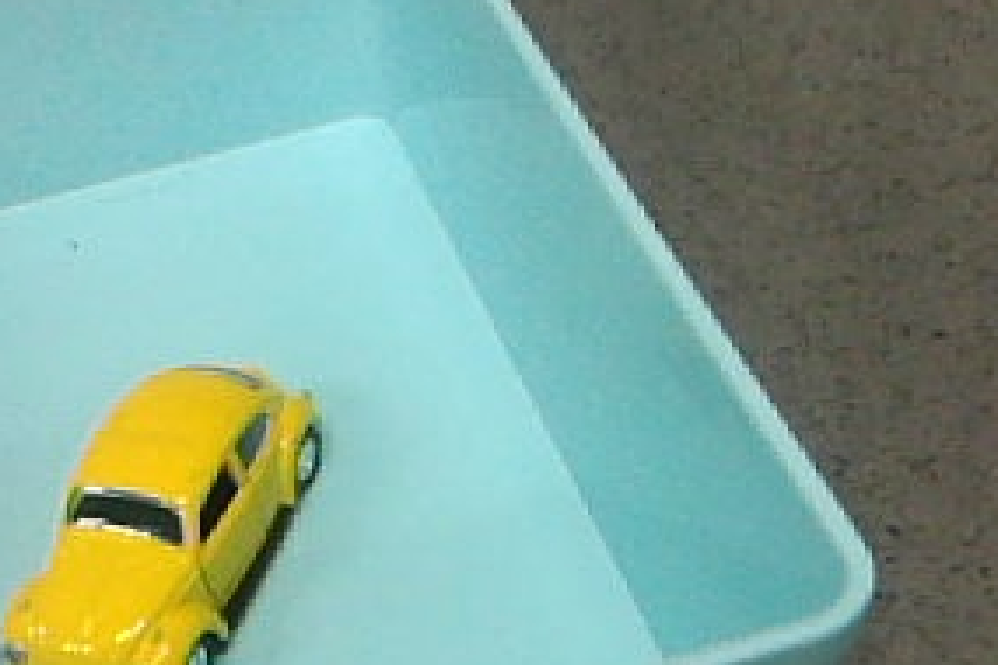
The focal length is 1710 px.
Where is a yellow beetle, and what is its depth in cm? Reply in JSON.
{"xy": [208, 449], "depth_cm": 39.2}
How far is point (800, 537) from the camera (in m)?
0.29
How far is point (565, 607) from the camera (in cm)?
39.9
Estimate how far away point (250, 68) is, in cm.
51.3
